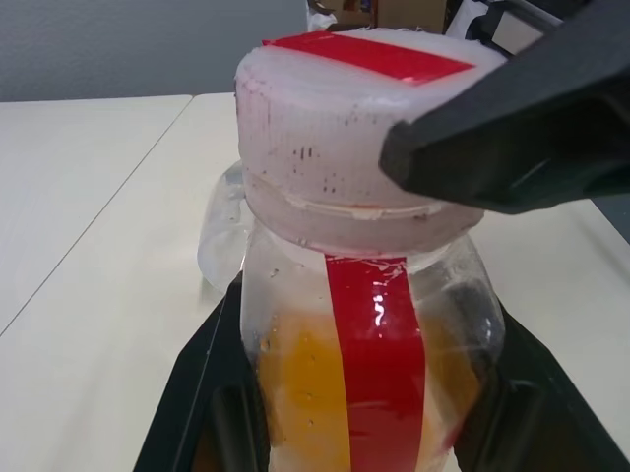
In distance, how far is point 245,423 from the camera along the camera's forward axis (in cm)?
6.1

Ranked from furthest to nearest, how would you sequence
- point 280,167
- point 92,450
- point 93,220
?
point 93,220 > point 92,450 > point 280,167

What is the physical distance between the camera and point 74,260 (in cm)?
25.4

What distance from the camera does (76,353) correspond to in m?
0.196

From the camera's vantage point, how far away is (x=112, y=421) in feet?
0.550

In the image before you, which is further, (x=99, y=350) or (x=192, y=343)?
(x=99, y=350)

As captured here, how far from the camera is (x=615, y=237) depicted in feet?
0.835

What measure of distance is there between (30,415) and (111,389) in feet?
0.114

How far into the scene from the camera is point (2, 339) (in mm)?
205

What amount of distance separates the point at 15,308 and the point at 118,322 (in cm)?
6.8

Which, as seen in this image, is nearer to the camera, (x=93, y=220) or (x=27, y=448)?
(x=27, y=448)

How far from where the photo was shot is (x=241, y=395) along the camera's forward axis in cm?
5.9

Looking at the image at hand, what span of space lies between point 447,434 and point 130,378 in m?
0.167

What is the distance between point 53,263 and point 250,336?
248mm

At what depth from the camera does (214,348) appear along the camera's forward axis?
63 mm

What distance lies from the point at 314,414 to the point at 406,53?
2.35 inches

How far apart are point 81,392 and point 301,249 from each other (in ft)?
0.573

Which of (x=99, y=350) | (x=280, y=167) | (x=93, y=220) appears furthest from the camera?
(x=93, y=220)

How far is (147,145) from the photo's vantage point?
0.385 m

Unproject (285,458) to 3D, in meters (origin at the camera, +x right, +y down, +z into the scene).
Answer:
(-0.005, 0.040, 0.069)

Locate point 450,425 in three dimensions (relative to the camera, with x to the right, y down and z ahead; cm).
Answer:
(2.2, 3.1, 6.3)

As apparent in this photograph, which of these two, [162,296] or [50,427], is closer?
[50,427]

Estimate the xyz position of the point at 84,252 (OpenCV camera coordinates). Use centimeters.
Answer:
(-15.7, 0.9, 26.0)
